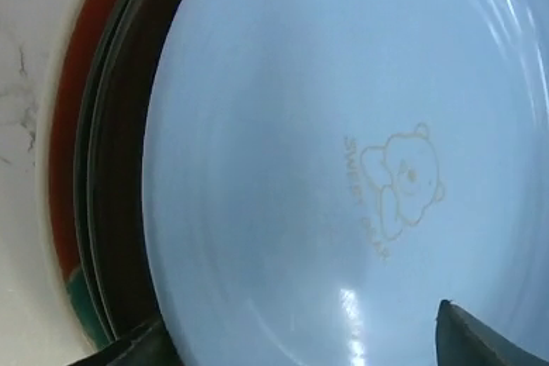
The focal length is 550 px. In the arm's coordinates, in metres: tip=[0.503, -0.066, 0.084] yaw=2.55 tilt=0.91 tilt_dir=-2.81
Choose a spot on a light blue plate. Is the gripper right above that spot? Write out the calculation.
Light blue plate: pixel (370, 147)
Spot straight below the gripper: (275, 303)
Error right in the picture ≈ 0.041 m
Error up in the picture ≈ 0.045 m
Picture right, in the arm's axes = (cos(yaw), sin(yaw)) = (cos(2.55), sin(2.55)) = (-0.830, 0.558)
Picture up, in the arm's axes = (-sin(yaw), cos(yaw)) = (-0.558, -0.830)
Move = error right × picture right + error up × picture up = 0.041 × (-0.830, 0.558) + 0.045 × (-0.558, -0.830) = (-0.059, -0.014) m
Target = tip + move = (0.503, -0.066) + (-0.059, -0.014) = (0.444, -0.080) m
Length of the move = √((-0.059)² + (-0.014)²) = 0.061 m
Lined up (within 0.02 m)? 0.061 ≥ 0.02, so no
